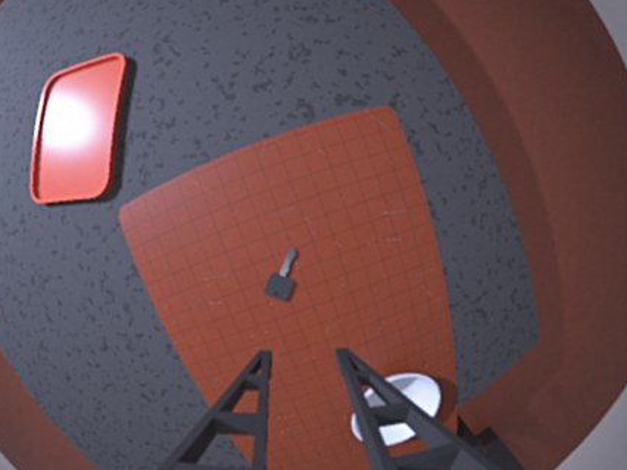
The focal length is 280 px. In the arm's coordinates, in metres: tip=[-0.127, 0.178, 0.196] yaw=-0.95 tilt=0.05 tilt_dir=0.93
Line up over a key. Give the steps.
Key: at (280, 280)
Going straight down, the gripper lands at: (292, 271)
Offset right in the image ≈ -0.012 m
Offset up in the image ≈ -0.008 m
Image right, in the arm's axes = (cos(yaw), sin(yaw)) = (cos(-0.95), sin(-0.95)) = (0.582, -0.813)
Image up, in the arm's axes = (-sin(yaw), cos(yaw)) = (0.813, 0.582)
Move = offset right × image right + offset up × image up = -0.012 × (0.582, -0.813) + (-0.008) × (0.813, 0.582) = (-0.013, 0.005) m
Goal = tip + move = (-0.127, 0.178) + (-0.013, 0.005) = (-0.140, 0.183) m
Length of the move = √((-0.013)² + 0.005²) = 0.014 m
Lined up before moving (within 0.02 m)? 0.014 < 0.02, so yes
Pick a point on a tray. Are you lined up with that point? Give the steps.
Tray: at (78, 131)
Going straight down, the gripper lands at: (292, 271)
Offset right in the image ≈ -0.257 m
Offset up in the image ≈ 0.175 m
Image right, in the arm's axes = (cos(yaw), sin(yaw)) = (cos(-0.95), sin(-0.95)) = (0.582, -0.813)
Image up, in the arm's axes = (-sin(yaw), cos(yaw)) = (0.813, 0.582)
Move = offset right × image right + offset up × image up = -0.257 × (0.582, -0.813) + 0.175 × (0.813, 0.582) = (-0.007, 0.311) m
Goal = tip + move = (-0.127, 0.178) + (-0.007, 0.311) = (-0.134, 0.489) m
Length of the move = √((-0.007)² + 0.311²) = 0.311 m
Lined up (within 0.02 m)? 0.311 ≥ 0.02, so no
